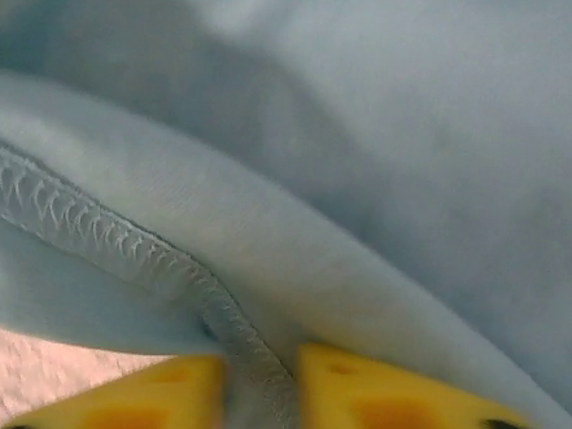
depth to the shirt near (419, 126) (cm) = 9.5
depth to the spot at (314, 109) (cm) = 9.6
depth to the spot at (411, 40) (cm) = 9.2
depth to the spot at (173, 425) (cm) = 6.6
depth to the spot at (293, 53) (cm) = 9.4
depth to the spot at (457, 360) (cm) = 8.5
